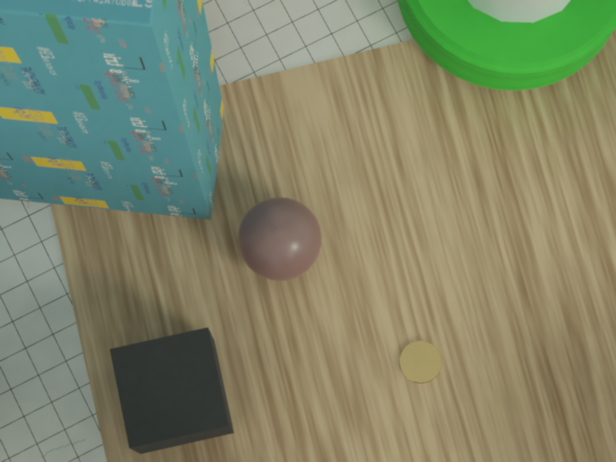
Is the block at (171, 391) less than 30 centimetres from the camera? (yes/no) No.
Is the surface at (490, 165) less than 43 centimetres from the camera? (yes/no) No.
Is the coin at (420, 362) less than 50 centimetres from the camera? (yes/no) No.
Is the ball at (279, 239) less than 40 centimetres from the camera? (yes/no) No.
Is the surface at (591, 45) less than 100 centimetres from the camera? (yes/no) Yes.
